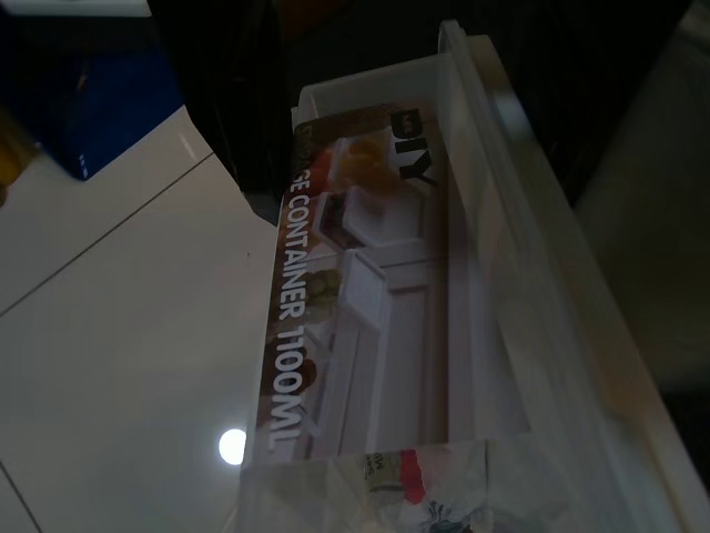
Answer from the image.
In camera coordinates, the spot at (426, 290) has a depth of 3.3 inches.
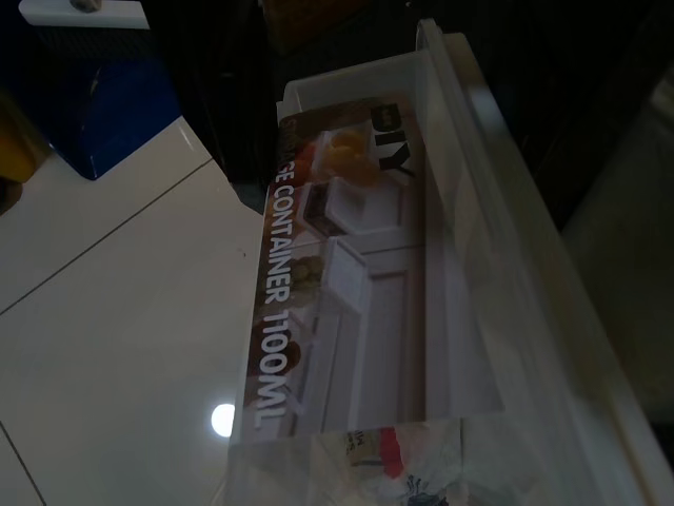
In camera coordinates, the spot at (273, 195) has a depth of 3.4 inches.
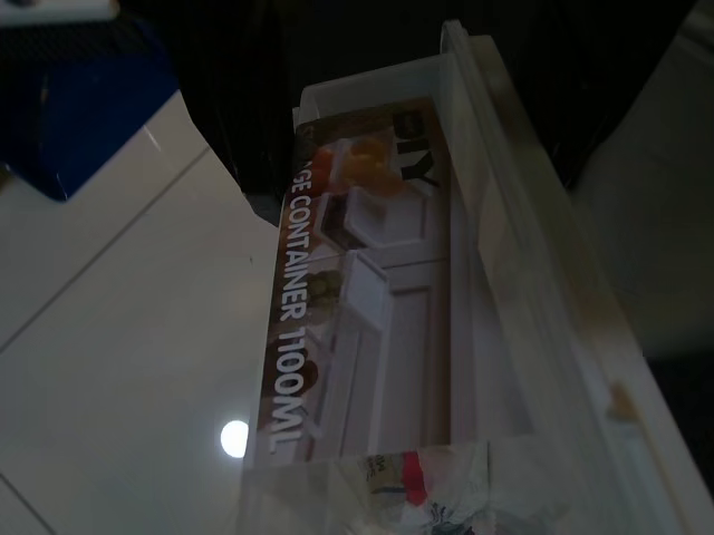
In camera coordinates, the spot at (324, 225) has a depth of 3.5 inches.
